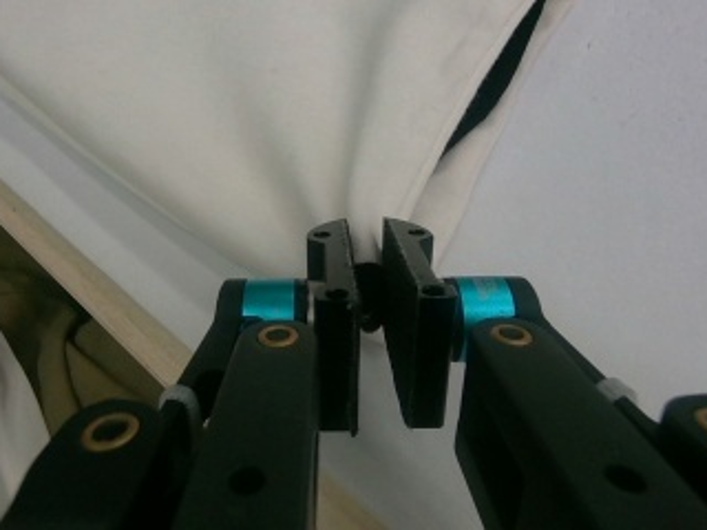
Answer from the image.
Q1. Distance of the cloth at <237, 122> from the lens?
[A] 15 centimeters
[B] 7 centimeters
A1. A

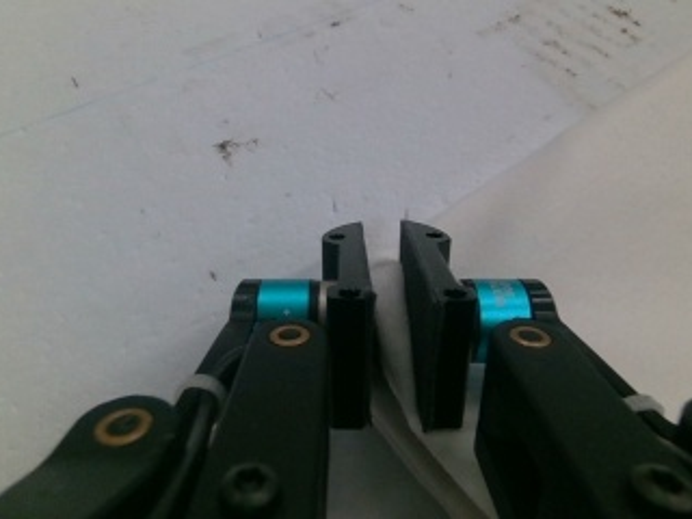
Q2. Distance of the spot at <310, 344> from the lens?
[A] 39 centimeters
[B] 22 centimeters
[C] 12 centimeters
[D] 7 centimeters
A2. D

